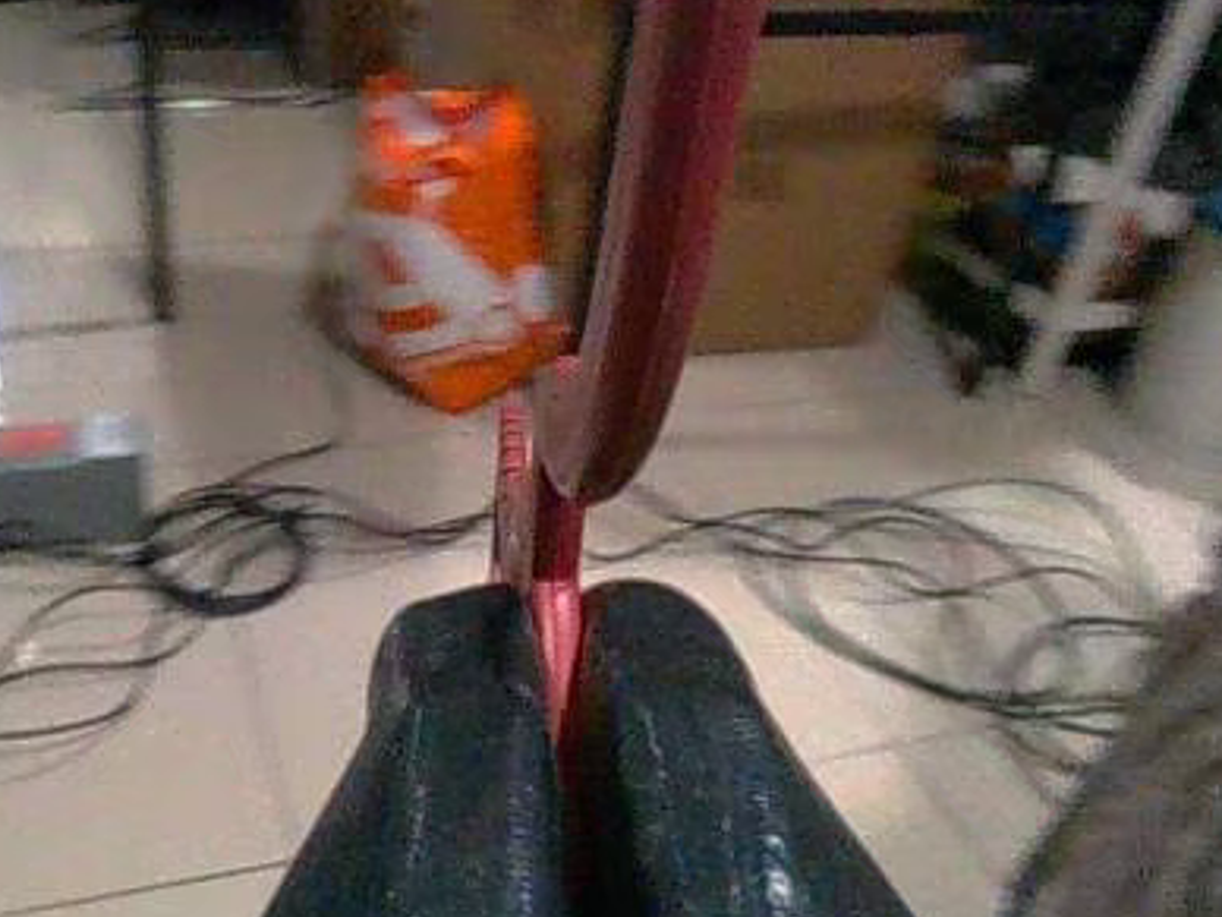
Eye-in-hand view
Query: Do you know how wide the orange-and-white bag at column 448, row 297 is?
Options: 20 cm | 13 cm
Result: 20 cm
Query: Need to know how long the orange-and-white bag at column 448, row 297 is before moving on.
Options: 20 cm | 34 cm
Result: 34 cm
Query: How far is the orange-and-white bag at column 448, row 297 from me, looking through this camera?
Options: 129 cm | 259 cm
Result: 129 cm
